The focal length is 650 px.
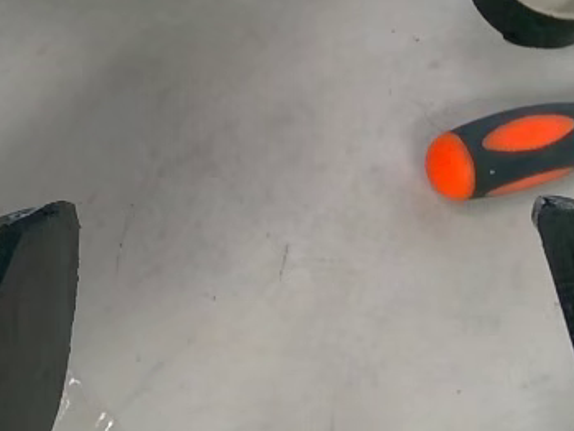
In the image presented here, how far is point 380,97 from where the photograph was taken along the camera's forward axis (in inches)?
9.21

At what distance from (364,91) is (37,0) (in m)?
0.13

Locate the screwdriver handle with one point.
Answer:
(551, 139)

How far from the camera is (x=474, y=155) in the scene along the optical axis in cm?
21.3

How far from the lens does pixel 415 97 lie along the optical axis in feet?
0.77

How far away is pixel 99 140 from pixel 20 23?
0.06 meters

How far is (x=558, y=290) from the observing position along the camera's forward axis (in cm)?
10.2

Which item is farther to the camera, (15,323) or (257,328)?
(257,328)

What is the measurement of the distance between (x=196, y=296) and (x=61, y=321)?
11.4cm

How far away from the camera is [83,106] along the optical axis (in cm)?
22.1

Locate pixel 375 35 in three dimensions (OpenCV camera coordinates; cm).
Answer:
(3.4, -6.8, 24.3)

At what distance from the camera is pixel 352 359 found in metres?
0.20

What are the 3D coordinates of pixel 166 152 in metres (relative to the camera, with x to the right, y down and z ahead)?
(-0.041, -0.022, 0.219)

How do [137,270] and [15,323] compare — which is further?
[137,270]

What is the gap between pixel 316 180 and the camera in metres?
0.22

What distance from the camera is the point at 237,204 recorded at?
0.705ft

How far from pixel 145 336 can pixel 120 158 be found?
0.06 metres

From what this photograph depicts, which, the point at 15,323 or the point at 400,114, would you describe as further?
the point at 400,114
